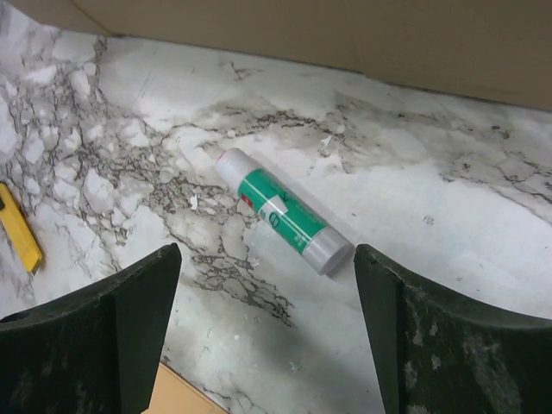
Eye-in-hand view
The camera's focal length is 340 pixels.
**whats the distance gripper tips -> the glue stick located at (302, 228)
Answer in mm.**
The glue stick located at (302, 228) is 21mm away.

